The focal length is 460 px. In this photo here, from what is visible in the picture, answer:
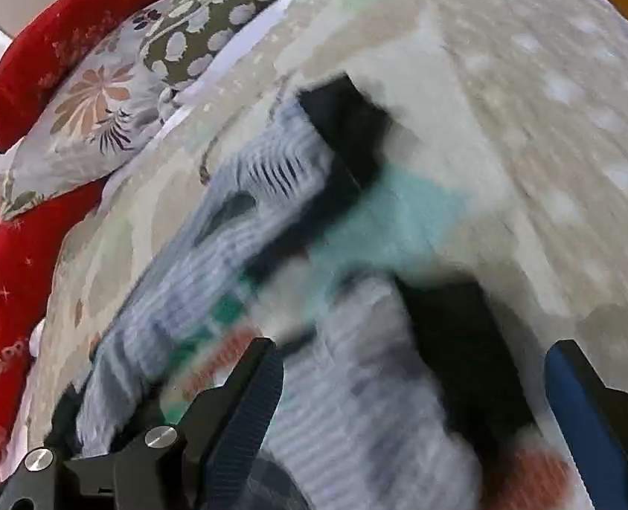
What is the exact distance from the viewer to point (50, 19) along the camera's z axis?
0.685m

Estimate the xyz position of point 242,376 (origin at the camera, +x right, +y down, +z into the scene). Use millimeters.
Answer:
(-17, 27, 101)

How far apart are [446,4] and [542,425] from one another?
9.60 inches

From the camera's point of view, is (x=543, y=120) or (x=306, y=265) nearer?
(x=543, y=120)

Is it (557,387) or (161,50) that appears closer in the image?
(557,387)

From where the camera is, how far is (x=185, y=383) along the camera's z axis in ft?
0.936

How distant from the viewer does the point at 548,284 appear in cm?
14.0

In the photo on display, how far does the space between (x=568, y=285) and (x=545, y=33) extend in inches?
5.48

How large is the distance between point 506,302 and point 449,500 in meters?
0.072

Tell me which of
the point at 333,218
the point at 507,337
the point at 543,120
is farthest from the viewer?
the point at 333,218

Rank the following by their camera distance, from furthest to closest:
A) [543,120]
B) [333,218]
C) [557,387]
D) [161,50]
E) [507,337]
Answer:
[161,50]
[333,218]
[543,120]
[507,337]
[557,387]

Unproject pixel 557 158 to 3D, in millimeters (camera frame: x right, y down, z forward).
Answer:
(94, -37, 156)

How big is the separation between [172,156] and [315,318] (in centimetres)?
38.4

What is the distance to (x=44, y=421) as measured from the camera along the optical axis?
55.8 centimetres

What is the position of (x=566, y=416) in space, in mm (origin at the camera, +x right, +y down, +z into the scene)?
(55, 38, 88)

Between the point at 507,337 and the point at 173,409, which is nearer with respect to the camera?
the point at 507,337

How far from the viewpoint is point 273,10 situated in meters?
0.507

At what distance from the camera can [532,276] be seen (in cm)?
14.6

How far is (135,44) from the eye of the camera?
74.7cm

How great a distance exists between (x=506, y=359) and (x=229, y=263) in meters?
0.153

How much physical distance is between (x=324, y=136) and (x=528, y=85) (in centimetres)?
10.0

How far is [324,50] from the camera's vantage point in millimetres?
328

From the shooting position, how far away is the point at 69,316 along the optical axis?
24.23 inches
